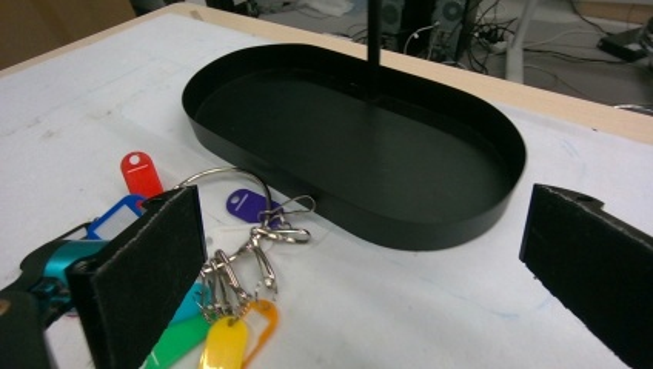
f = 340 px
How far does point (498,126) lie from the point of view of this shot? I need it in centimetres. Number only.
25.6

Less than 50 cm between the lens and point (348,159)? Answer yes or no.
Yes

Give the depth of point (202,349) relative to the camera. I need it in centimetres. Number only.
17.6

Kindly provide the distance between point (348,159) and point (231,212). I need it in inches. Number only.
3.9

